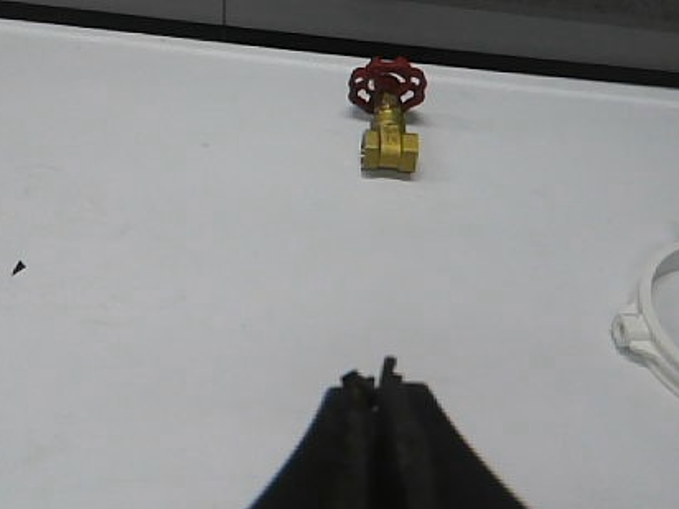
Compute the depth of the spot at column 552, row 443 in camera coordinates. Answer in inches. approx. 15.2 in
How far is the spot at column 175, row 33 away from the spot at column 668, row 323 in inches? approx. 15.3 in
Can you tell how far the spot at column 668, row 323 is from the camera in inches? approx. 17.6 in
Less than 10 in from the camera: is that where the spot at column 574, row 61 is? no
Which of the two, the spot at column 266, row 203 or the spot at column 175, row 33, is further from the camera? the spot at column 175, row 33
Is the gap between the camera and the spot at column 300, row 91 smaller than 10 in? no
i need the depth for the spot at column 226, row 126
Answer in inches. approx. 20.7 in
